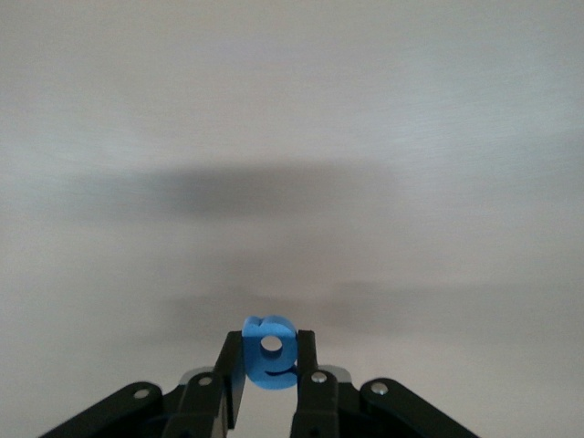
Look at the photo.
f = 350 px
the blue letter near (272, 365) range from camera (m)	0.142
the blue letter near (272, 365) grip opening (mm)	22
